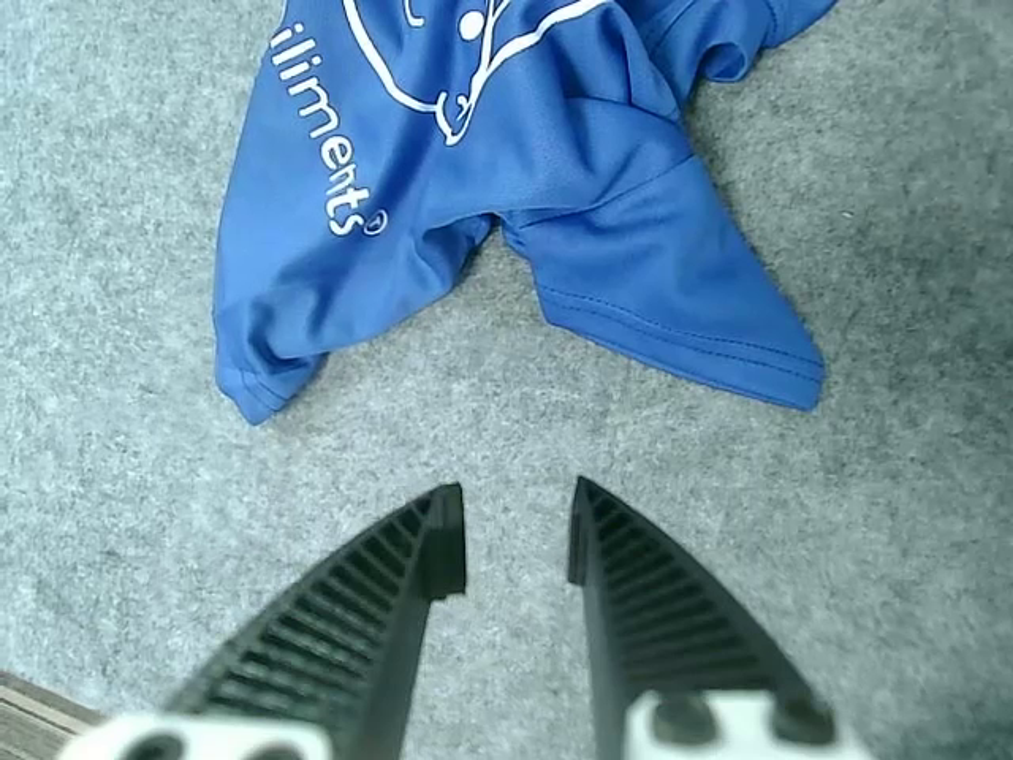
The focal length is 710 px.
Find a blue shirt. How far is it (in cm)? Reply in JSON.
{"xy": [523, 189], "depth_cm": 23.7}
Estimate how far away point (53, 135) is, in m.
0.361
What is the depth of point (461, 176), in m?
0.251
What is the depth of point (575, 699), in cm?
28.3
